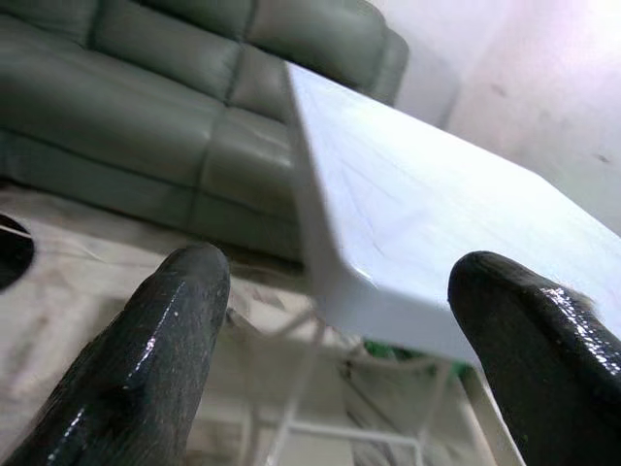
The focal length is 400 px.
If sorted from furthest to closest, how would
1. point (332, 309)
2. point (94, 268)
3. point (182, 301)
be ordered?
point (94, 268)
point (332, 309)
point (182, 301)

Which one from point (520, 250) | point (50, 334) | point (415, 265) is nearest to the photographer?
point (415, 265)

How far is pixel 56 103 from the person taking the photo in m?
0.94

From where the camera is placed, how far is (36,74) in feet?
3.02

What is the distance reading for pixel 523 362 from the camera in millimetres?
72

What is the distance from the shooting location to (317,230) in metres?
0.29

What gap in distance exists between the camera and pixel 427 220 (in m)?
0.38

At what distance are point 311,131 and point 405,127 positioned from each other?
0.31 meters

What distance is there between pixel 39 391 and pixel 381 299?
844 millimetres

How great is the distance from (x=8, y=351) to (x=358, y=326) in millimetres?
883

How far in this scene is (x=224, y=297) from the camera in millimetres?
99

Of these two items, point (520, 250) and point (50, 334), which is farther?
point (50, 334)

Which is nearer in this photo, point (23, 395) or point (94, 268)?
point (23, 395)

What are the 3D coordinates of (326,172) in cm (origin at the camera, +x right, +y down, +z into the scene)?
(1.0, -5.8, 36.4)

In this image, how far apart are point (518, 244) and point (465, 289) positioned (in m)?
0.40

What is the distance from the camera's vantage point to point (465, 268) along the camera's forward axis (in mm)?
98

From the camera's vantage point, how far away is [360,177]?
400mm

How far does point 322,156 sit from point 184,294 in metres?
0.34

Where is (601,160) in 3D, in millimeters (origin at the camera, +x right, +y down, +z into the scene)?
(812, -214, 1110)

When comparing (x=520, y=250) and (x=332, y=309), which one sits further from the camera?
(x=520, y=250)

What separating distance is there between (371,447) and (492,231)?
2.398 feet

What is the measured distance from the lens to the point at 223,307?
99 millimetres

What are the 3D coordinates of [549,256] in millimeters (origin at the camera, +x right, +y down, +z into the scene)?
(276, 25, 462)
